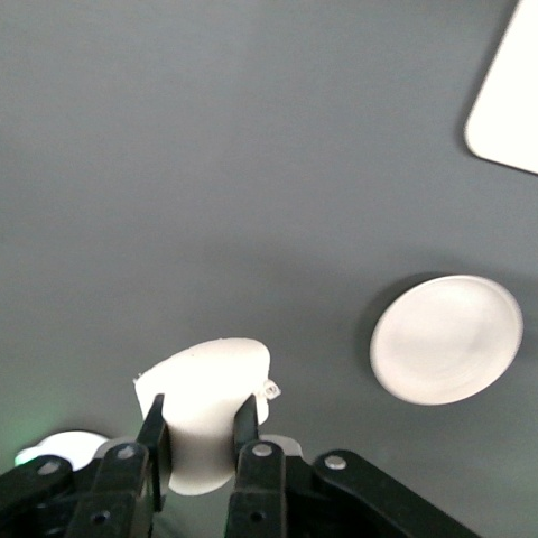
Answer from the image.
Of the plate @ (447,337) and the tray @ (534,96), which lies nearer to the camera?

the tray

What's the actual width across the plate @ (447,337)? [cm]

20.8 cm

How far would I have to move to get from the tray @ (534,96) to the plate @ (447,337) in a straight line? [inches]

12.5 in

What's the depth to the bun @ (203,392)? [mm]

145 mm

